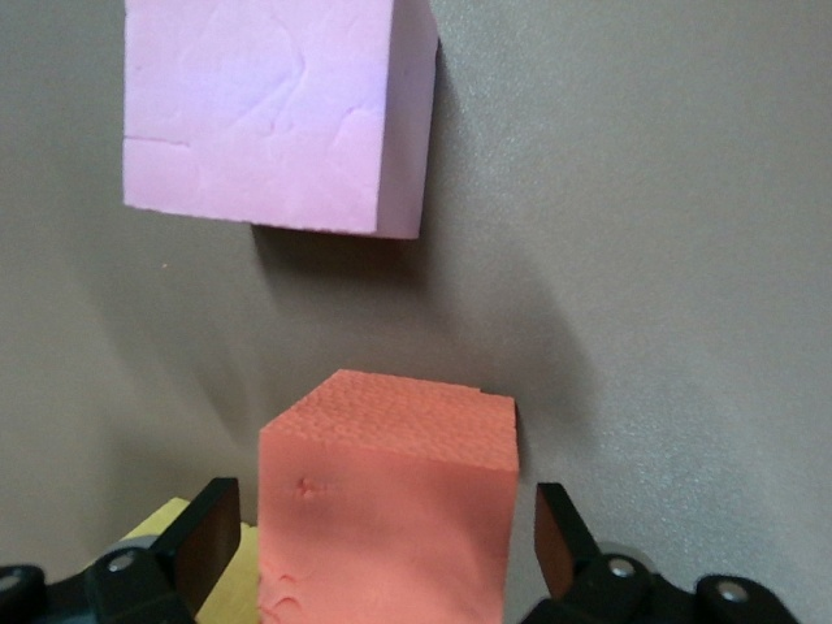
**Question:** how far from the pink block at pixel <267, 109> are the gripper tips right now
Give it in centimetres. Return JSON.
**Answer:** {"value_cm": 12.3}

**Question:** how far from the orange block at pixel <382, 501> are the gripper tips right now
Give it in centimetres. Return JSON.
**Answer:** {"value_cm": 5.6}

